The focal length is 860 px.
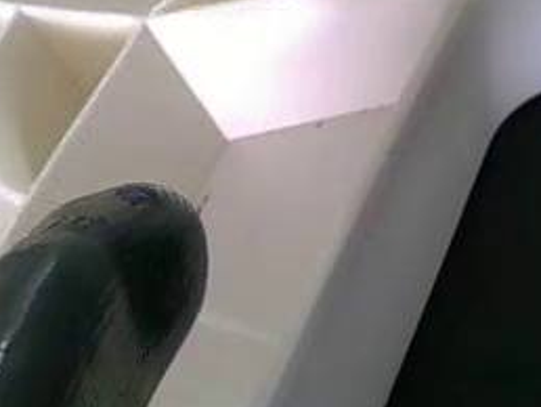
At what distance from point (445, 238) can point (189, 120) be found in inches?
1.92

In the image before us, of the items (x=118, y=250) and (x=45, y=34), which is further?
(x=45, y=34)

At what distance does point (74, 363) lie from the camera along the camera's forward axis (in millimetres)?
67

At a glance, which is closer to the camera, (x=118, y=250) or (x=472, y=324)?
(x=118, y=250)

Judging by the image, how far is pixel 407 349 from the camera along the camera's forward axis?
133mm

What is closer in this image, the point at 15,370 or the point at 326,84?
the point at 15,370

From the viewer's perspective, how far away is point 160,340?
0.299 feet

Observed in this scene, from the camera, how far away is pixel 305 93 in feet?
0.47

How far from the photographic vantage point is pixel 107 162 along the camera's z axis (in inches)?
5.41

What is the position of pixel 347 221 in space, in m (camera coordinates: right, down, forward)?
(0.010, 0.002, 0.110)

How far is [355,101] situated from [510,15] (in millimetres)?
29

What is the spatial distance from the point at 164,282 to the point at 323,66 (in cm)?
6.0

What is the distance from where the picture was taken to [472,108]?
0.14 m

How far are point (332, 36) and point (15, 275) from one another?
76mm

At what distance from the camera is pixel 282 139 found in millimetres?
149

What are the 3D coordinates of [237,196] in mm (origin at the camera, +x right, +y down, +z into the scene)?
(-5, -1, 147)

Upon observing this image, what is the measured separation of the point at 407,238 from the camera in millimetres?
126

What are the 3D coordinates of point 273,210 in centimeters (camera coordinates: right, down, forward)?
(0.1, 0.1, 14.1)

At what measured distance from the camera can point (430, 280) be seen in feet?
0.45
